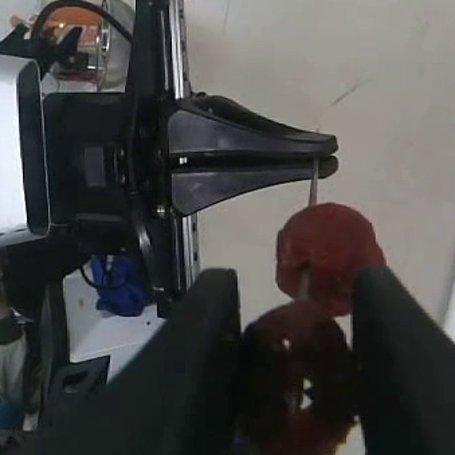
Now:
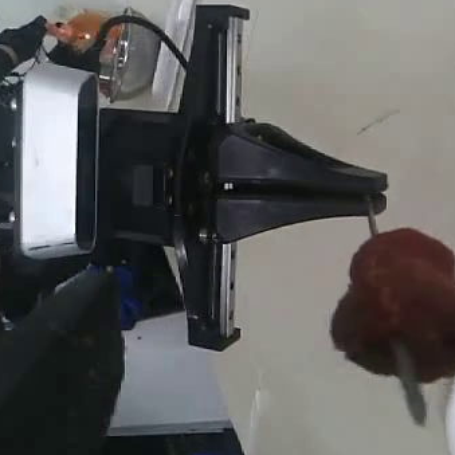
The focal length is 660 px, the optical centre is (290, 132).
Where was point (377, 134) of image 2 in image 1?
[352, 105]
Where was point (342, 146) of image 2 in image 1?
[321, 120]
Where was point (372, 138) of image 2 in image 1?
[348, 109]
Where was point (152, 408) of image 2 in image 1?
hidden
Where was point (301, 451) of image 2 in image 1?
hidden
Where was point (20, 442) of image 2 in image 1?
on the gripper
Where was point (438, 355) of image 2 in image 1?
moved
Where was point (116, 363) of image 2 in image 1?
on the gripper
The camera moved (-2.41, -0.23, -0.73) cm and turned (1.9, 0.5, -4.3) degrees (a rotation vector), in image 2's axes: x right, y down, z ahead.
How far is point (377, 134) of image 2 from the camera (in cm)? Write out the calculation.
Match in image 1: (352, 105)
Lens distortion: small
Without the rotation = (352, 105) rotated by (-1.9, -0.5, 4.3) degrees = (347, 131)
Disparity in x = 347 - 377 = -30 px
Pixels from centre = 347 - 290 = 57 px
Depth = (focal length * move right - pixels from centre * move ahead) / disparity = (660 * (-2.41) - 57 * (-0.73)) / (-30) = (-1590.6 - (-41.61)) / (-30) = -1548.99 / (-30) = 51.6 cm
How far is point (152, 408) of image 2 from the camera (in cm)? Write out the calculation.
Match in image 1: hidden, so can't triangulate
Estimated depth ≈ 141.8 cm
